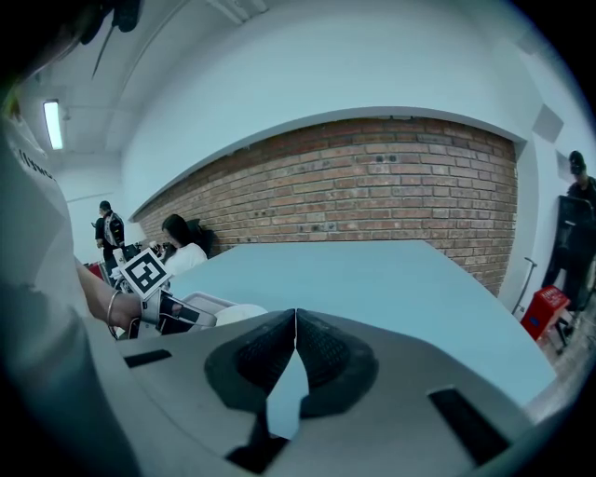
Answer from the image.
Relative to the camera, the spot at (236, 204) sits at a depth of 98 cm.
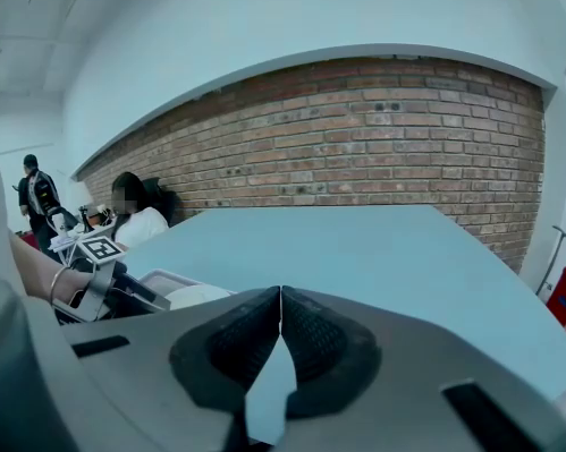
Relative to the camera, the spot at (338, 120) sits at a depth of 65 cm.
